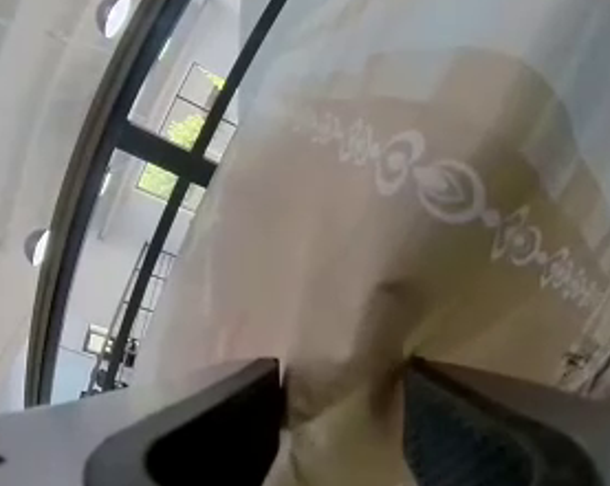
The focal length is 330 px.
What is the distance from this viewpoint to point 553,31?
2.69 inches

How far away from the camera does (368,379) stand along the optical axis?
0.091 metres

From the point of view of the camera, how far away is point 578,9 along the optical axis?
0.065 meters

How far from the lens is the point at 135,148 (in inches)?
25.22

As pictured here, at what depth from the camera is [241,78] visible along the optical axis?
2.042 feet
